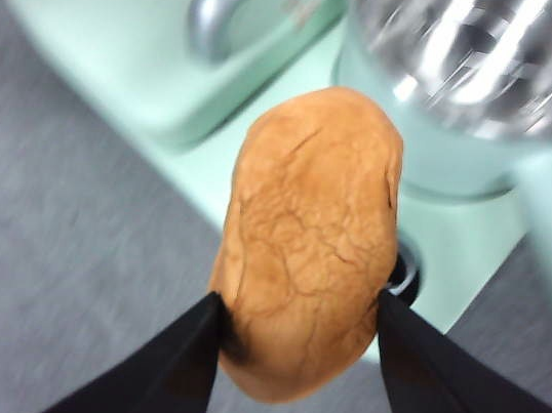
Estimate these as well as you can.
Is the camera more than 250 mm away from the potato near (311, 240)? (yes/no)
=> No.
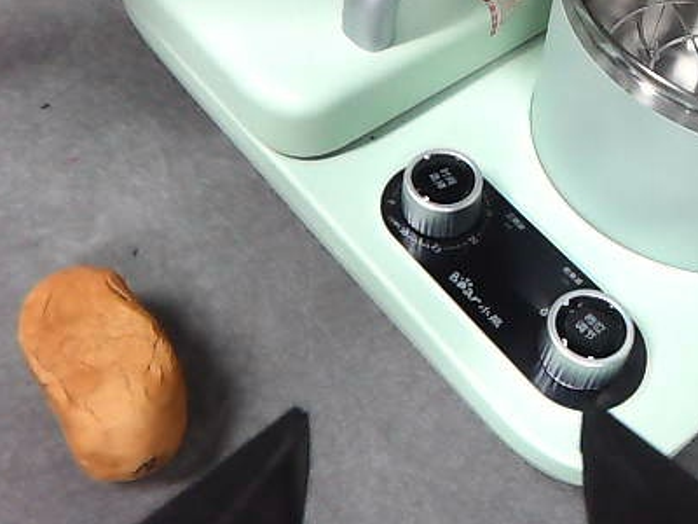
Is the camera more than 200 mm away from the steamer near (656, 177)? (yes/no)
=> Yes.
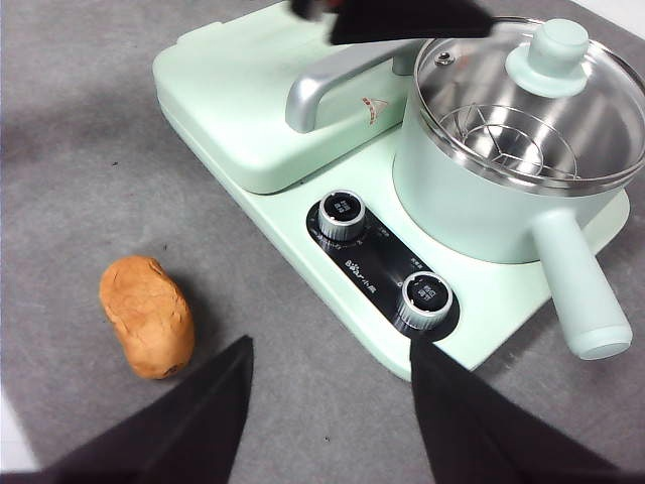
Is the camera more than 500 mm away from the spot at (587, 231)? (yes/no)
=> No.
